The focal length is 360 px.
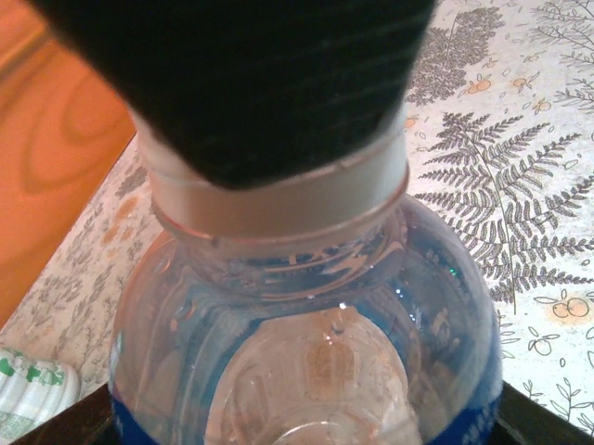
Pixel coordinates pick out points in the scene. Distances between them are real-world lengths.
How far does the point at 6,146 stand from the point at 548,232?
0.64 metres

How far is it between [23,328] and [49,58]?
422mm

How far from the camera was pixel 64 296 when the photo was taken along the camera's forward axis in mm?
406

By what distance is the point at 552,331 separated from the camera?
0.16 m

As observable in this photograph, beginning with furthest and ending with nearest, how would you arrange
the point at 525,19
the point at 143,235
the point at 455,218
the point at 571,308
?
the point at 143,235 > the point at 525,19 > the point at 455,218 > the point at 571,308

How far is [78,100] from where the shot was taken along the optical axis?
60.0 centimetres

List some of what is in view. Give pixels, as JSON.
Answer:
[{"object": "clear bottle", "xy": [306, 324]}]

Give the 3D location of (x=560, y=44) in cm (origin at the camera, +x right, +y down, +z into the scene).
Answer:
(18.8, -12.7, 25.7)

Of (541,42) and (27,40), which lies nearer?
(541,42)

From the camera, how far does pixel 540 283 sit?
0.17m

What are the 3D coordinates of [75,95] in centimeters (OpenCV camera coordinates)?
(-37.0, -21.0, 59.8)

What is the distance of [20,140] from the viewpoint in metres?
0.52

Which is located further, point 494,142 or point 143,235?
point 143,235

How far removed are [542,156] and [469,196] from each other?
0.153ft

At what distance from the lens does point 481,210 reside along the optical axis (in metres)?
0.21

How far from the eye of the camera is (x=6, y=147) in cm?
50.6

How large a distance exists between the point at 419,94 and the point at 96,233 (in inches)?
16.35

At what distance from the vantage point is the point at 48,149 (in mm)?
552
